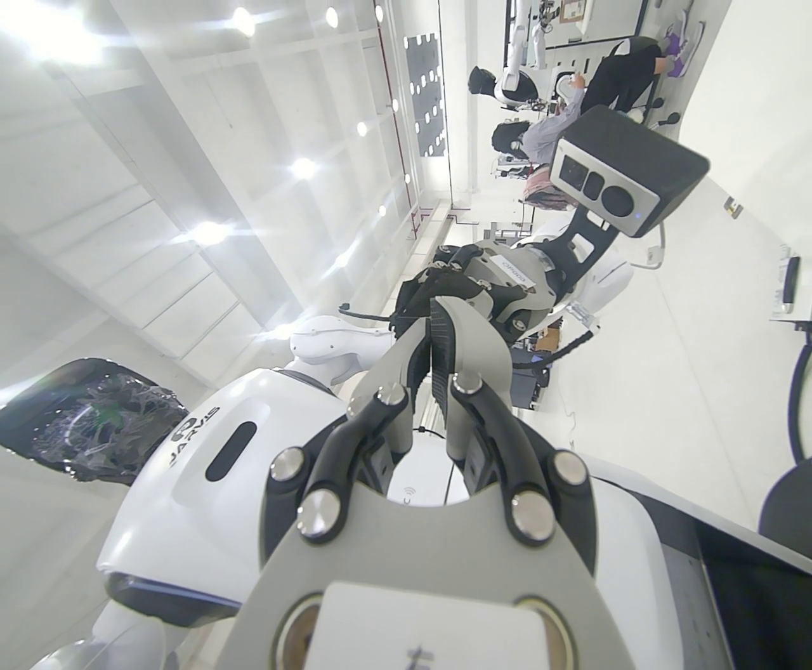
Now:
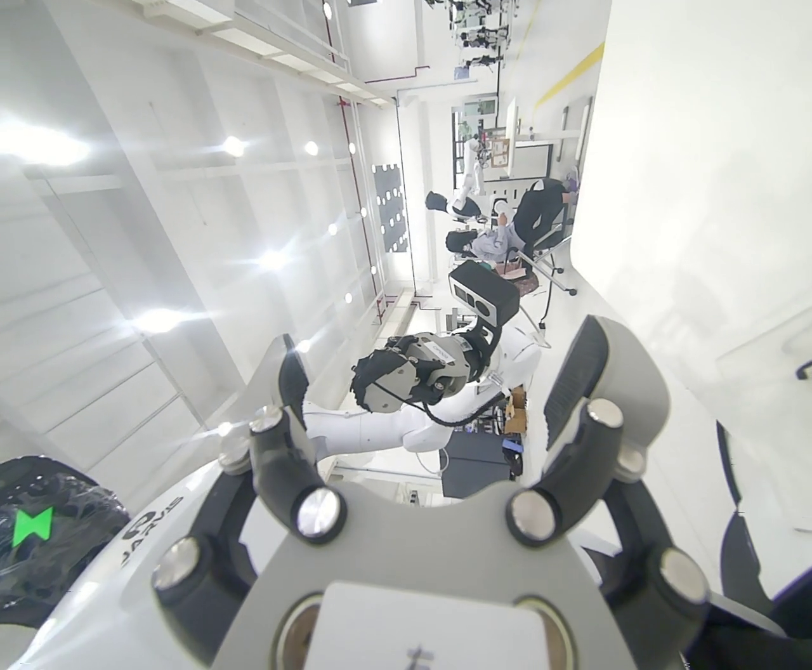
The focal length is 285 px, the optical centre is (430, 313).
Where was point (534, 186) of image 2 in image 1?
[616, 50]
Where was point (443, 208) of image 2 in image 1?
[489, 91]
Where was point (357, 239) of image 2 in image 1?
[389, 140]
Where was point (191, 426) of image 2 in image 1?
[254, 327]
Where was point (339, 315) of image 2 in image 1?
[374, 229]
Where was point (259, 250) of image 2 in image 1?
[289, 157]
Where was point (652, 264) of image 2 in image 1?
out of view
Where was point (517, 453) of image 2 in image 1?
[546, 368]
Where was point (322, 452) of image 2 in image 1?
[354, 368]
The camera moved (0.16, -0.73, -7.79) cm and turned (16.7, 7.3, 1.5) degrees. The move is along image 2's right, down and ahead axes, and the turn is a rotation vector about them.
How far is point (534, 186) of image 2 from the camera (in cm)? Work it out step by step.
In image 1: (616, 50)
Lens distortion: small
Corrected for the turn = (616, 50) rotated by (-16.7, -7.3, -1.5) degrees = (537, 181)
Disparity in y = 181 − 186 = -5 px, too small to triangulate
Depth ≈ 279.0 cm
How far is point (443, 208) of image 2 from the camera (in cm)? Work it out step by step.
In image 1: (489, 91)
Lens distortion: small
Corrected for the turn = (489, 91) rotated by (-16.7, -7.3, -1.5) degrees = (442, 204)
Disparity in y = 204 − 208 = -4 px, too small to triangulate
Depth ≈ 309.9 cm
